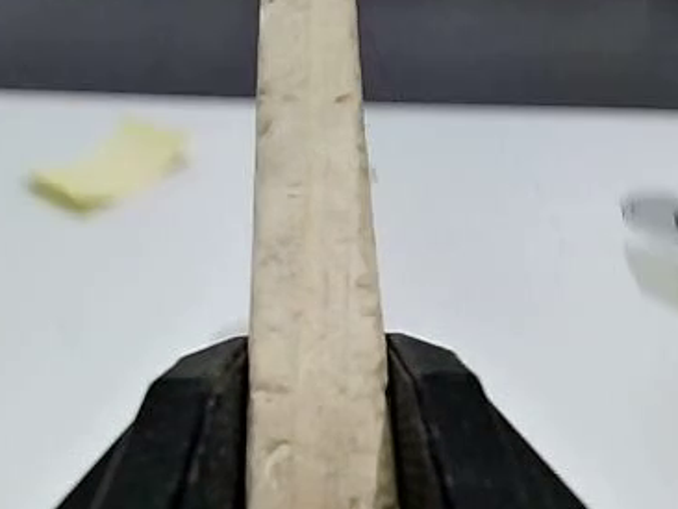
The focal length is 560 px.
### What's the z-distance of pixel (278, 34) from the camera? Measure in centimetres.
13.1 cm.

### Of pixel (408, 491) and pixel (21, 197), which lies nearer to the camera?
Pixel (408, 491), I think.

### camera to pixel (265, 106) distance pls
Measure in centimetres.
I'd say 11.9 cm.

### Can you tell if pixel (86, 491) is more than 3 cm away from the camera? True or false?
true

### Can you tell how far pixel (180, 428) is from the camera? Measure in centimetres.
Looks like 6.4 cm.

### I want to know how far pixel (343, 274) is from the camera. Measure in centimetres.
Approximately 9.4 cm.

